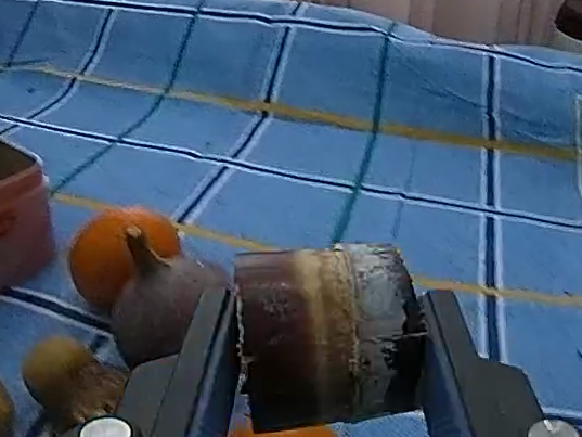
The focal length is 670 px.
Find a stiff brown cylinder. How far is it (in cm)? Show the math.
Position in the image: (330, 334)
Endpoints: (241, 344), (424, 325)
Apparent size = √((424 − 241)² + (344 − 325)²) = 184 px
Real size ≈ 3.0 cm
Distance from the camera = focal length × real size / apparent size = 670 × 3.0 / 184 = 10.9 cm
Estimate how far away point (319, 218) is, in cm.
34.2
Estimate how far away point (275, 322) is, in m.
0.10
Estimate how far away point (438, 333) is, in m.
0.10
